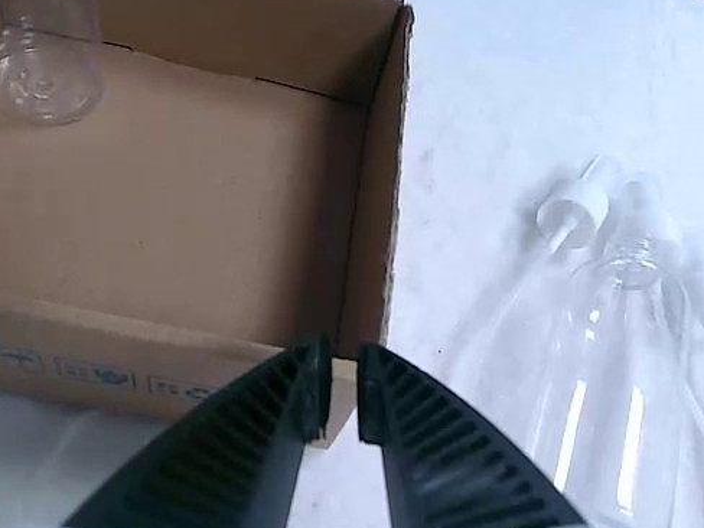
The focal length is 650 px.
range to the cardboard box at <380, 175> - 10 in.
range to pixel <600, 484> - 9 in.
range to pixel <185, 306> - 10 in.
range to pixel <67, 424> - 8 in.
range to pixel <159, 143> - 12 in.
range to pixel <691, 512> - 9 in.
